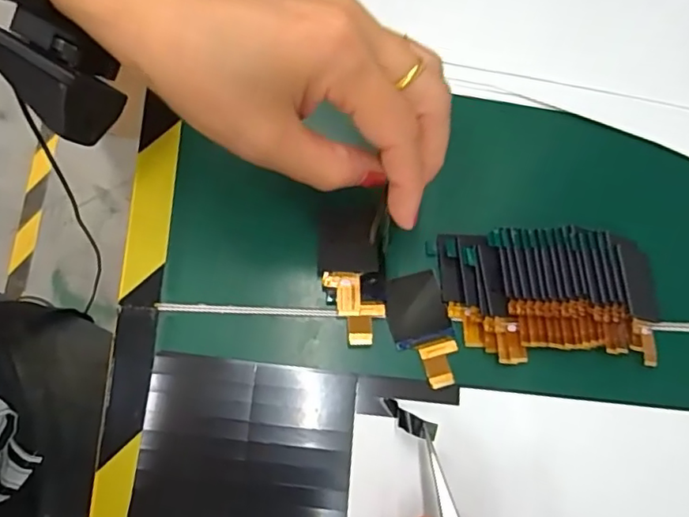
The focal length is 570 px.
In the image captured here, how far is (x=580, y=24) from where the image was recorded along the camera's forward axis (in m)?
0.336

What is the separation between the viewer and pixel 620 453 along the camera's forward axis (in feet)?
0.836

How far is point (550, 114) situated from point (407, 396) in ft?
0.534

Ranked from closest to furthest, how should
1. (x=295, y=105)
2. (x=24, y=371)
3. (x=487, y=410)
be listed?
(x=295, y=105) < (x=487, y=410) < (x=24, y=371)

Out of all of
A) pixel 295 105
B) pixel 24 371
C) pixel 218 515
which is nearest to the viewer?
pixel 295 105

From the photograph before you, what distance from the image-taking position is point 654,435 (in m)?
0.258

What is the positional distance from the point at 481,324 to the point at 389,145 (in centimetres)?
9.8

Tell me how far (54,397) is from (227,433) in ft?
0.815

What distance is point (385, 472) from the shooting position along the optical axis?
242 millimetres

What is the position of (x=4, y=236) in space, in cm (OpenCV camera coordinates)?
(-62.7, -4.0, 100.4)

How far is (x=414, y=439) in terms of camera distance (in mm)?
248

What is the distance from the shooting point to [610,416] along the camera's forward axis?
25.9cm

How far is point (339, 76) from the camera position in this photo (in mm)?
189

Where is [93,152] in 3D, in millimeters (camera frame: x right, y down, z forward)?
(-479, -200, 1060)

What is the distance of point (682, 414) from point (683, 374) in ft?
0.059

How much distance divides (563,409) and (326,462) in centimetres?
10.6

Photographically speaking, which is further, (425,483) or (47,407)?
(47,407)

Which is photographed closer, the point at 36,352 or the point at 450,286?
the point at 450,286

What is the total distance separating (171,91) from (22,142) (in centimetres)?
105.6

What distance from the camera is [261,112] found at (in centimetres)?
19.8

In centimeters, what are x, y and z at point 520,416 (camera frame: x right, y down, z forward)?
(7.5, 6.9, 25.5)

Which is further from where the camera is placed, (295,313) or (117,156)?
(117,156)

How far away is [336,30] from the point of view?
18.7 cm
